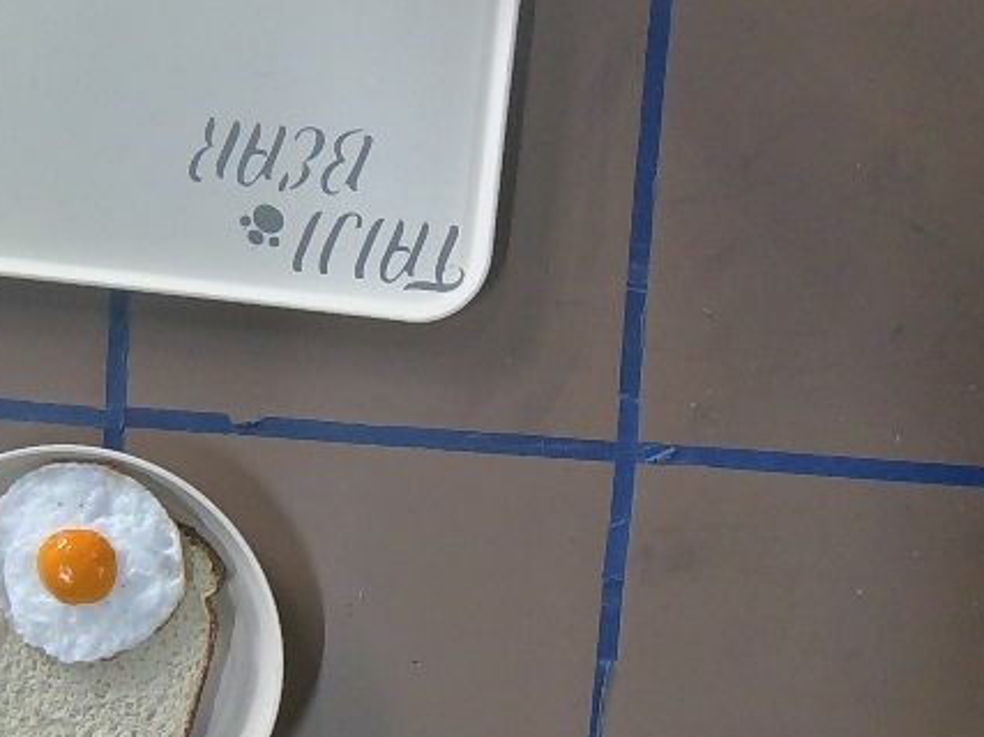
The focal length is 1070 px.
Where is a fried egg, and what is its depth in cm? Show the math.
Location: (84, 563)
Endpoints: (85, 464), (85, 659)
Size in the image = 659 - 464 = 195 px
Physical size ≈ 9.0 cm
Depth = focal length * physical size / size in the image = 1070 * 9.0 / 195 = 49.4 cm
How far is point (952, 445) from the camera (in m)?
0.507
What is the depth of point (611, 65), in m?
0.495
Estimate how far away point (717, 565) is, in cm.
51.2
